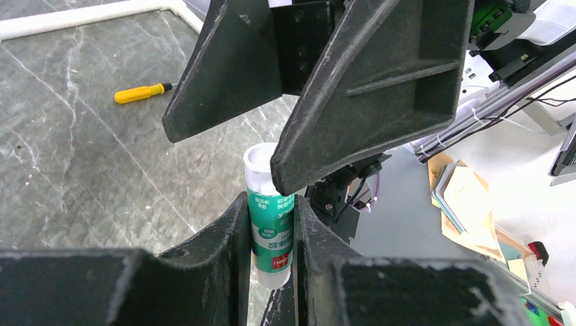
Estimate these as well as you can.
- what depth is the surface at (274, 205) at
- 0.114 m
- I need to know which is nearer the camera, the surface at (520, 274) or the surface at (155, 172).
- The surface at (155, 172)
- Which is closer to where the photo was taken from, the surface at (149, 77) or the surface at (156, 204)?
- The surface at (156, 204)
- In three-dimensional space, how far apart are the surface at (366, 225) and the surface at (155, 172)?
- 0.420 m
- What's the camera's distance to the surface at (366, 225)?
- 0.614 m
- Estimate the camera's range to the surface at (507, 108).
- 0.664 m
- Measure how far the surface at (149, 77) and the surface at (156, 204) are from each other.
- 0.255 m
